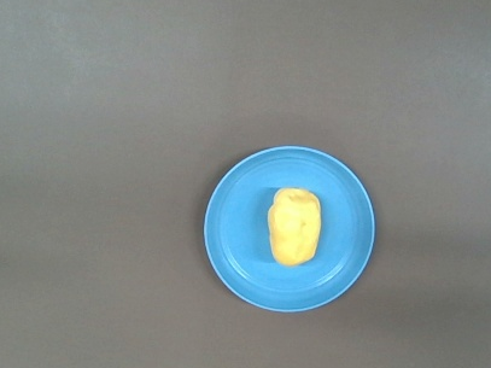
<question>In a smallest-to-largest lineup, would putting the lumpy yellow potato after the blue plate at pixel 243,261 be a mistake?</question>
<answer>yes</answer>
<question>After setting the jaws for the blue plate at pixel 243,261 and then reaching for the lumpy yellow potato, is the jaw gap too wide or too narrow?</question>
<answer>too wide</answer>
